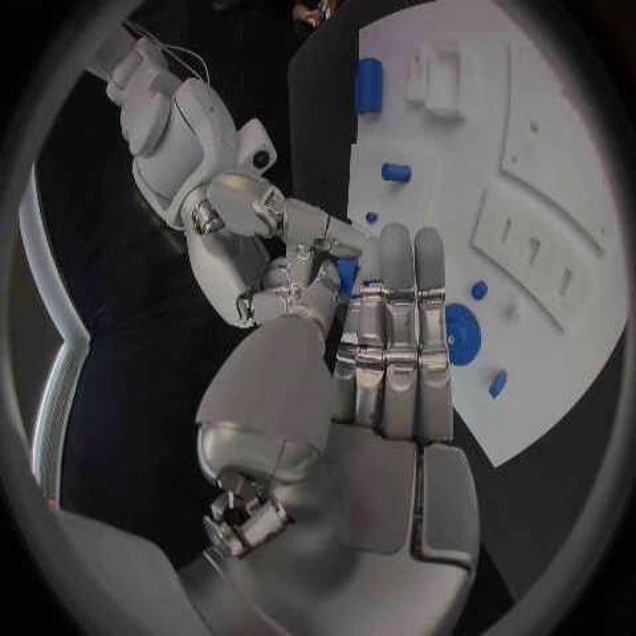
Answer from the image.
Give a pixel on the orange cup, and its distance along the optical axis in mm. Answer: There isn't an orange cup in this view.
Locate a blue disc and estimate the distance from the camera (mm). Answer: (461, 333), 160 mm
